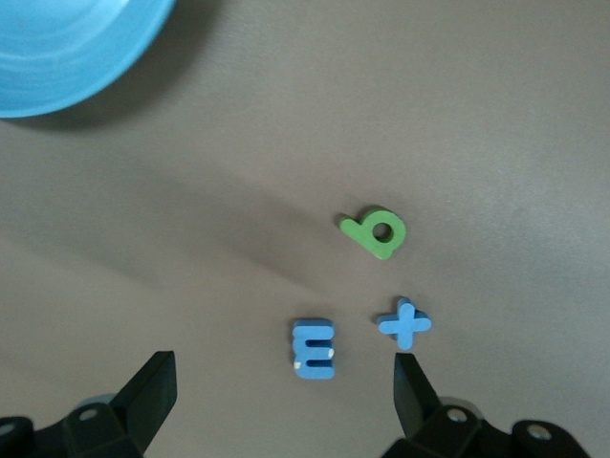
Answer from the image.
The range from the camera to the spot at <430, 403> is 4 in.
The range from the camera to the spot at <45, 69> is 7 in.
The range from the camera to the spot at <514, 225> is 8 in.
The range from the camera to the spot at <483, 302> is 8 in.
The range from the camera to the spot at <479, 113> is 7 in.
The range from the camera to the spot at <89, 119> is 8 in.
